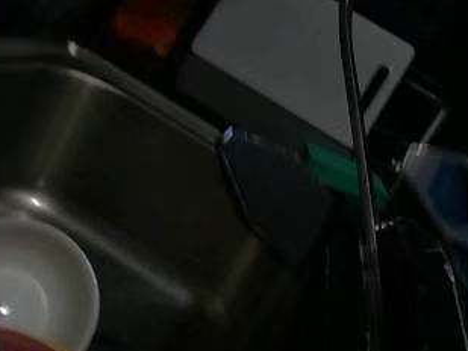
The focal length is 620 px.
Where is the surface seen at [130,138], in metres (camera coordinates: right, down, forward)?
(-0.115, -0.044, 0.708)

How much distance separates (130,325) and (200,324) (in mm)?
77

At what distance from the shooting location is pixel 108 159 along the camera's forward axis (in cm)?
71.5

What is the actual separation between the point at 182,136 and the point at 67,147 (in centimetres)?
12.7

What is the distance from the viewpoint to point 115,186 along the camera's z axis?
0.72 m

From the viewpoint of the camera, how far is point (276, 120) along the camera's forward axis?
0.81 m

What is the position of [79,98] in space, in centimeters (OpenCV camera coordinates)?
(-16.9, -8.6, 69.4)

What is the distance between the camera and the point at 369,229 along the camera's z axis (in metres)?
0.10

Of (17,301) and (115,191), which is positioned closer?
(17,301)

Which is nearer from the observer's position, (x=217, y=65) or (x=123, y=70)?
(x=123, y=70)

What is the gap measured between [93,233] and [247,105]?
0.25m

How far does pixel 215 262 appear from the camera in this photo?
720 millimetres

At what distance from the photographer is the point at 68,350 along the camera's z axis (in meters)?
0.57

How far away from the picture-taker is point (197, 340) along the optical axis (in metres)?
0.67

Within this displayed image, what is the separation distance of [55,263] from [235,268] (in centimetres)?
20.0

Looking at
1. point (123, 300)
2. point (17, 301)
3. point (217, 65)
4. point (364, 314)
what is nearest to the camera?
point (364, 314)

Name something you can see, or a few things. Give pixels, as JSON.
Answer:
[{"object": "held fork", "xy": [355, 105]}]

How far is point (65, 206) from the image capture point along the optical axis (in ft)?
2.38
